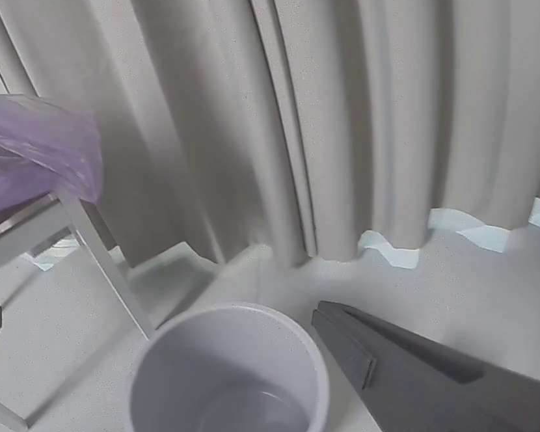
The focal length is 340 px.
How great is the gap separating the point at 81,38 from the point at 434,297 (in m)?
0.825

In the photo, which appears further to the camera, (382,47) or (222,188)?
(222,188)

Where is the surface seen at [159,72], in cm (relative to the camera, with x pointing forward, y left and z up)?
(47.5, 16.5, 22.4)

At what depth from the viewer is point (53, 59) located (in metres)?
0.459

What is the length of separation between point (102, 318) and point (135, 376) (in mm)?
410

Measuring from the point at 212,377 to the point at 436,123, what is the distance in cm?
54.3

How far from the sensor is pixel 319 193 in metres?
0.630

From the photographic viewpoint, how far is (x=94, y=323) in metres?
0.714

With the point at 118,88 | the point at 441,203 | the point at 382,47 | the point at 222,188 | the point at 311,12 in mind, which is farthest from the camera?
the point at 441,203

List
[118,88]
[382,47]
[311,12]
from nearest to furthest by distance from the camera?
[311,12] < [382,47] < [118,88]

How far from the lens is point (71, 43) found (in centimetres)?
46.4

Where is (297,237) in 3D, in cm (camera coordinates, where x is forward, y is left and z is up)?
(70.4, -5.4, -4.3)

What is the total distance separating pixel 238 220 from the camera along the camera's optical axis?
75.0 centimetres

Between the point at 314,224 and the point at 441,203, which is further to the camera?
the point at 441,203

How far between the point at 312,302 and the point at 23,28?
2.505 feet

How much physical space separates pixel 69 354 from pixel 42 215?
16.79 inches

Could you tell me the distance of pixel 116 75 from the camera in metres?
0.546

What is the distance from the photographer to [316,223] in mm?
688

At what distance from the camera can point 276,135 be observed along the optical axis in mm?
544

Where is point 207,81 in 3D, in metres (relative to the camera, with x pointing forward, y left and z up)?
(0.545, 0.099, 0.232)

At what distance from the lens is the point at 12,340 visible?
2.194ft

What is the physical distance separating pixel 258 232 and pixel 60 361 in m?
0.531

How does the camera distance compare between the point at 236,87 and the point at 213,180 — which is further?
the point at 213,180
